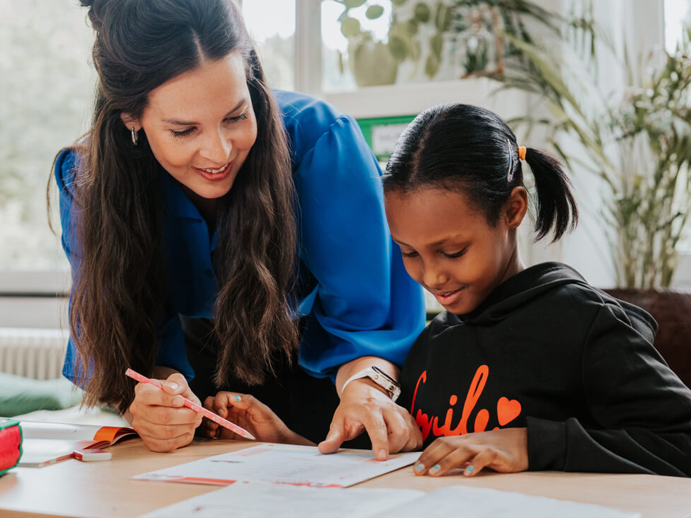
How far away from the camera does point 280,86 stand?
3018 millimetres

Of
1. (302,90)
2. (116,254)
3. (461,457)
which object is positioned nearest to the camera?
(461,457)

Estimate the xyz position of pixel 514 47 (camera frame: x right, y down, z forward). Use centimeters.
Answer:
(50, -63, 243)

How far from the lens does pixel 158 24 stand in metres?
1.12

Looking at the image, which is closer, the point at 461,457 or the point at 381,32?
the point at 461,457

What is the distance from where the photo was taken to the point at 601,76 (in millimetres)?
2567

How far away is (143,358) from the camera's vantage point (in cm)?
128

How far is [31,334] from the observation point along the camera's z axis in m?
3.05

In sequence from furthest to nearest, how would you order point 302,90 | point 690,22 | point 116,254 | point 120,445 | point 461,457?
1. point 302,90
2. point 690,22
3. point 116,254
4. point 120,445
5. point 461,457

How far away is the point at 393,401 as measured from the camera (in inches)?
43.9

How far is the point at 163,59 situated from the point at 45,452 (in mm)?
538

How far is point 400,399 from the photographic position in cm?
121

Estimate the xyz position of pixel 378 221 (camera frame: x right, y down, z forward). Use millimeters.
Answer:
(50, -56, 1233)

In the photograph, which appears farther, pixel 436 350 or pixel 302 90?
pixel 302 90

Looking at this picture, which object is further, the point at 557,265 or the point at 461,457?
the point at 557,265

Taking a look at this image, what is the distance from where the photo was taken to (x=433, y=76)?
2541mm

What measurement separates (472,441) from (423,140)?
463 millimetres

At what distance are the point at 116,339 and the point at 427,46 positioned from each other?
5.61 ft

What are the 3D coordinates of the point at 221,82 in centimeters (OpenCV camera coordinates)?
(-17, -24, 113)

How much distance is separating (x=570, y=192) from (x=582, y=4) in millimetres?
1443

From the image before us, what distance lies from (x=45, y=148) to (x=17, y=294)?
64 cm

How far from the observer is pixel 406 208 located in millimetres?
1095

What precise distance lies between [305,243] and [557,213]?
0.38m
